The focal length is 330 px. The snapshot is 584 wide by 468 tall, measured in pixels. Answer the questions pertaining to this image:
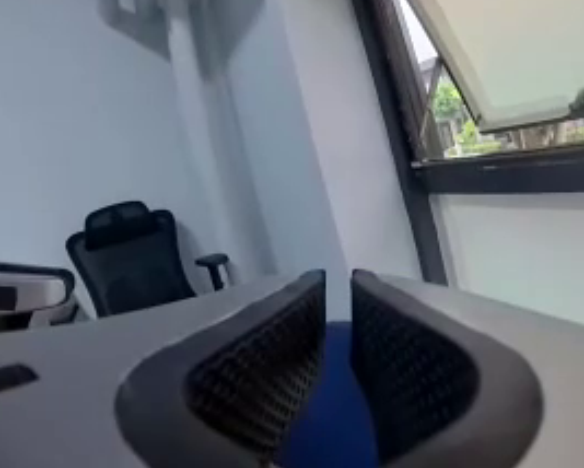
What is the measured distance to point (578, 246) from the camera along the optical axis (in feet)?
1.991

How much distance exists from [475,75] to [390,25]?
316 millimetres

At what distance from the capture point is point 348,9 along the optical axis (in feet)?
2.573

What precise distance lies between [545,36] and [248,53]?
0.948 m

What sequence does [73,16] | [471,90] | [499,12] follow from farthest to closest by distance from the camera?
[73,16]
[471,90]
[499,12]

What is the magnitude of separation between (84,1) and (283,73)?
135.8 centimetres

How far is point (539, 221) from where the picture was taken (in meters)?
0.674

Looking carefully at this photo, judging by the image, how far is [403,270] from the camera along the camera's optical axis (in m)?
0.979

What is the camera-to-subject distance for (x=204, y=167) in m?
1.276

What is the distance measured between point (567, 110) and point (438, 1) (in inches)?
19.79

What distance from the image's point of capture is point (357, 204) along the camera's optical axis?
2.915 feet

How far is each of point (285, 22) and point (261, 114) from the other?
0.404 metres

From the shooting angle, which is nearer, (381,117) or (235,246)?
(381,117)

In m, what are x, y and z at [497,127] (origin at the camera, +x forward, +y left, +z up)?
(0.881, -0.647, 0.295)

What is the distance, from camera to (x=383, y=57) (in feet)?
2.666

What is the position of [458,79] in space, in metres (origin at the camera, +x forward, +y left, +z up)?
(0.876, -0.528, 0.460)

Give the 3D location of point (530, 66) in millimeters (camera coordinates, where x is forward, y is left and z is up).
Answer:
(658, -639, 401)

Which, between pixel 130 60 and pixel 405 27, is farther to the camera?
pixel 130 60

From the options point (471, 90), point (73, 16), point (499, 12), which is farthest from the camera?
point (73, 16)

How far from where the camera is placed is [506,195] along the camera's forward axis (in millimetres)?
724

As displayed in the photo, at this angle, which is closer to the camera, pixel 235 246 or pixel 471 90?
pixel 471 90

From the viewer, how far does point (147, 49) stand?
1.473 meters

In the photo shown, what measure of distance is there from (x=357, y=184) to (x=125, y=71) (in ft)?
4.432
